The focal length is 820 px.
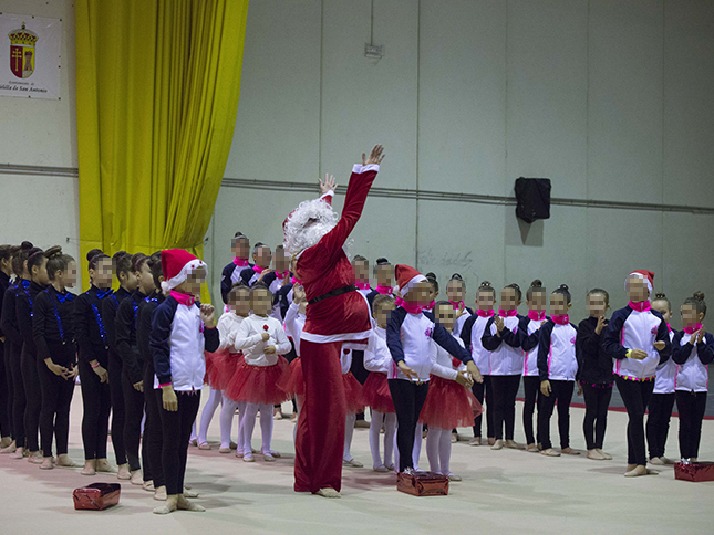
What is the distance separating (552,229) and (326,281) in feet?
34.2

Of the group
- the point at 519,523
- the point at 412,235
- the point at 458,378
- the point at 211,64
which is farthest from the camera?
the point at 412,235

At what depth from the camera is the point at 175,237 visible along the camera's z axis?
1112 cm

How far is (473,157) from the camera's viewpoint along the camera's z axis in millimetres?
14164

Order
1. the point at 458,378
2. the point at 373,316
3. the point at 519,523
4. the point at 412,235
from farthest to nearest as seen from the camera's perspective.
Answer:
the point at 412,235 → the point at 373,316 → the point at 458,378 → the point at 519,523

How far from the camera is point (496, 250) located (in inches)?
562

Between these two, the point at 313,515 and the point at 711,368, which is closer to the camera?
the point at 313,515

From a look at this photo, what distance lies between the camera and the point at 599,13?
15186 millimetres

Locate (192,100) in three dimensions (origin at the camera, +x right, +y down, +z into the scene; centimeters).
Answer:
(-226, -230, 1118)

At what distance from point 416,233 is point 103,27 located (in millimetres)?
5803

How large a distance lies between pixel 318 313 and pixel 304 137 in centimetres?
811

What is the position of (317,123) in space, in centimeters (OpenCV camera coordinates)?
(-63, -229, 1294)

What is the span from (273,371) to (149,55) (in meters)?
6.40

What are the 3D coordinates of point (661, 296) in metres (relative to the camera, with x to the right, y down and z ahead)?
(2.81, 0.27, 7.58)

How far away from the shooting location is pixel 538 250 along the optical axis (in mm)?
14628

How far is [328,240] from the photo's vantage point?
4.99 meters

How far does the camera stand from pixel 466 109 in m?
14.1

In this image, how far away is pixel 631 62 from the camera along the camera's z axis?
50.8 ft

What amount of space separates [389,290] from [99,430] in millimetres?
3107

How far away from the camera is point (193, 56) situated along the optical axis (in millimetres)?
11256

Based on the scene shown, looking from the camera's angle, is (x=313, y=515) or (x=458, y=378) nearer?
(x=313, y=515)

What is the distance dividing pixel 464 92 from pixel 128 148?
5.95 metres
